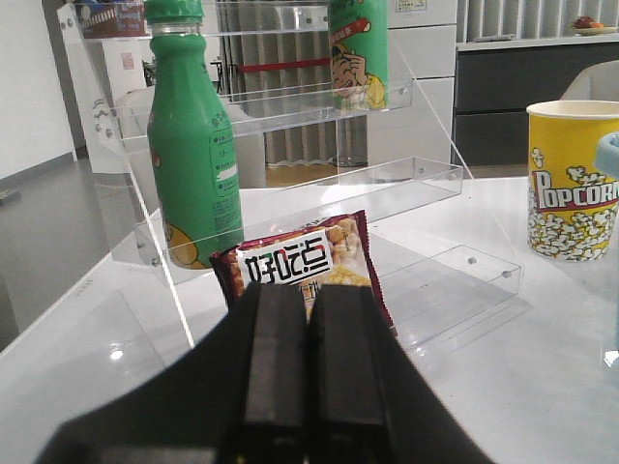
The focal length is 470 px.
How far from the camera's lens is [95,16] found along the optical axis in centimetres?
44.2

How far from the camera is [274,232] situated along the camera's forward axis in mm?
395

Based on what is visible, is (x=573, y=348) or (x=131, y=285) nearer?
(x=573, y=348)

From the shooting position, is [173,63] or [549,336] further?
[549,336]

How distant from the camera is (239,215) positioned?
40.1 centimetres

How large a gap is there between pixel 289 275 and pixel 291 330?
276mm

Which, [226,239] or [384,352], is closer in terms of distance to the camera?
[384,352]

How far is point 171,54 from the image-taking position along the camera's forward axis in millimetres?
343

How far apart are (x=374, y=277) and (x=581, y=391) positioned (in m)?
0.180

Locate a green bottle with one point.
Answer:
(195, 145)

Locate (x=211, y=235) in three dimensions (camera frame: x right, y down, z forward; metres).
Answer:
(-0.079, 0.020, 0.378)

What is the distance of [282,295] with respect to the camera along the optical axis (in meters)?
0.109

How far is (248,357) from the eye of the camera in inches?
3.26

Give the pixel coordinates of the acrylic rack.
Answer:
(426,184)

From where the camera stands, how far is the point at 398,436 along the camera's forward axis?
0.067 metres

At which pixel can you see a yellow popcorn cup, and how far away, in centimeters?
(573, 179), 53.2 centimeters

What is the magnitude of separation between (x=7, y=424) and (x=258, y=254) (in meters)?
0.241

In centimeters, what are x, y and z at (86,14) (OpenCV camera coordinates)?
(-20.6, -18.0, 44.0)

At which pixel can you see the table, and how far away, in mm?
[542, 387], 378 mm

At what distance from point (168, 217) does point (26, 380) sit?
0.685 ft

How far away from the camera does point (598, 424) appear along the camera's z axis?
0.338 m
